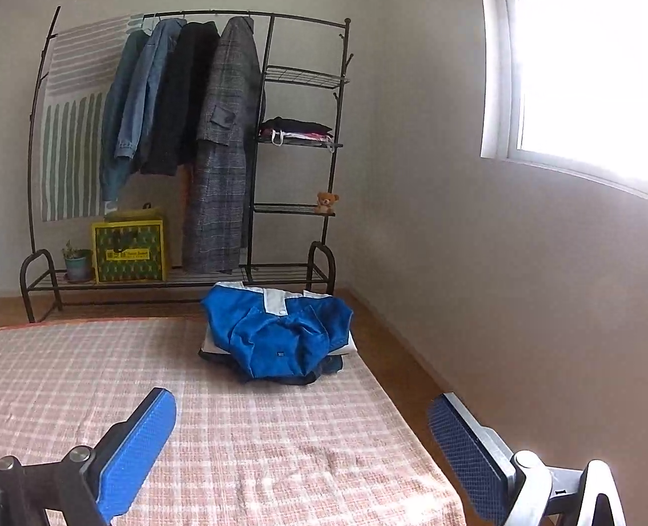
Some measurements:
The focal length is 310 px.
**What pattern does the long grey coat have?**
The long grey coat has a checked, plaid-like pattern.

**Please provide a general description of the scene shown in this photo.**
The photo shows a room with plain walls and a bright window, viewed from above a cloth-covered surface where a pile of folded clothing rests. Against the far wall stands a dark metal rack with hanging garments, shelves and a few small items. Two gripper fingers with blue pads are visible at the bottom of the view.

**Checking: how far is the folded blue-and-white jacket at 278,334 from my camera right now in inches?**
24.2 inches

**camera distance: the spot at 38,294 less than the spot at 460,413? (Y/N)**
N

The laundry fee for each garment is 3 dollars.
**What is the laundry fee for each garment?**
3 dollars

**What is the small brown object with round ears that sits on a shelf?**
It is a small teddy bear.

